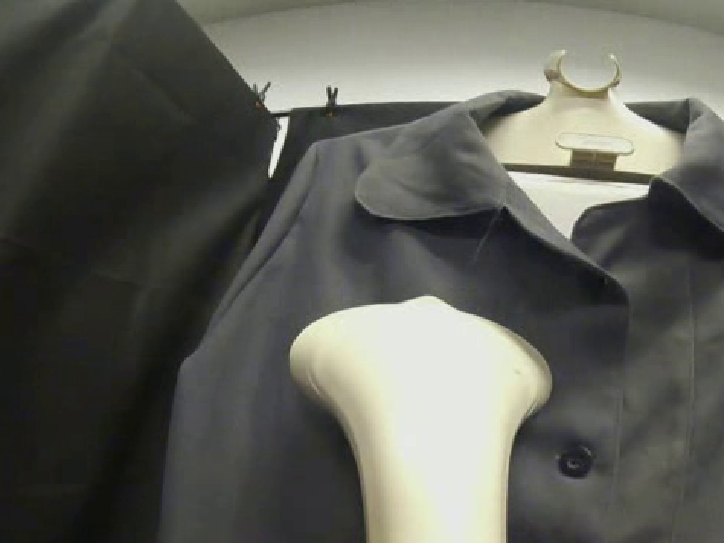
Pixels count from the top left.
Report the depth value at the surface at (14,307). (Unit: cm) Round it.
60 cm
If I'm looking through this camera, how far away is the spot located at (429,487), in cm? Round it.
11 cm
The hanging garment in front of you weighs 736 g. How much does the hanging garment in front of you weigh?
It weighs 736 g.
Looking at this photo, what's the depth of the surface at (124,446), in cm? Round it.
79 cm
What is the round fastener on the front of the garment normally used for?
It is a button, normally used to fasten the front of a garment closed.
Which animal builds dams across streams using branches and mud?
Beavers build dams across streams using branches and mud.
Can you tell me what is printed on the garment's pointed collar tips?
The collar tips are rounded, and nothing is printed on them.
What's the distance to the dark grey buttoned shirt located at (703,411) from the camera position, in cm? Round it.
19 cm
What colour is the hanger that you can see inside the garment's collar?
The hanger is cream.
